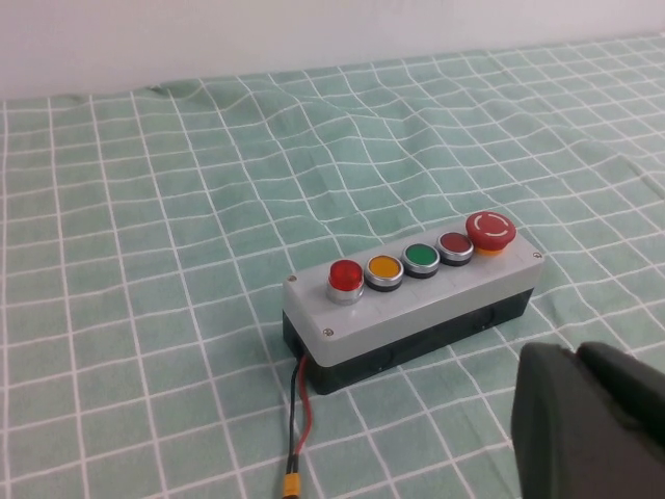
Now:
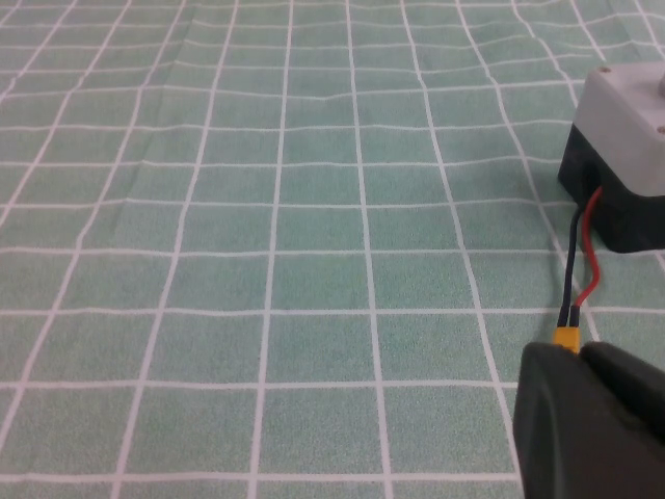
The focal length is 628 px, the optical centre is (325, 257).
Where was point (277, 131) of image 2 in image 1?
[67, 336]
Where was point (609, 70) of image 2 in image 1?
[295, 278]
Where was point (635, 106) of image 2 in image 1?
[309, 312]
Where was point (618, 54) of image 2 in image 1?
[319, 205]
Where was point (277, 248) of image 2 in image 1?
[87, 456]
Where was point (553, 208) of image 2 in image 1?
[281, 366]
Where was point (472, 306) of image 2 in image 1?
[232, 468]
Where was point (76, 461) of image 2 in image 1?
out of view
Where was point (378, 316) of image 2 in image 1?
[170, 495]
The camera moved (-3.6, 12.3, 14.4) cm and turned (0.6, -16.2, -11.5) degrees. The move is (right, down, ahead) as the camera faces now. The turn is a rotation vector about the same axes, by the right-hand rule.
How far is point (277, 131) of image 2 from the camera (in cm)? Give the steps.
In image 1: (67, 336)
Lens distortion: small
Without the rotation = (67, 336) rotated by (-0.6, 16.2, 11.5) degrees = (246, 304)
Parallax in y = 304 - 131 = 173 px
Pixels from centre = 304 - 257 = 47 px
Depth = (focal length * move down - pixels from centre * move ahead) / parallax = (628 * 12.3 - 47 * 14.4) / 173 = (7724.4 - 676.8) / 173 = 7047.6 / 173 = 40.7 cm
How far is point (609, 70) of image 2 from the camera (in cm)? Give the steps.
In image 1: (295, 278)
Lens distortion: small
Without the rotation = (295, 278) rotated by (-0.6, 16.2, 11.5) degrees = (470, 297)
Parallax in y = 297 - 70 = 227 px
Pixels from centre = 297 - 257 = 40 px
Depth = (focal length * move down - pixels from centre * move ahead) / parallax = (628 * 12.3 - 40 * 14.4) / 227 = (7724.4 - 576) / 227 = 7148.4 / 227 = 31.5 cm
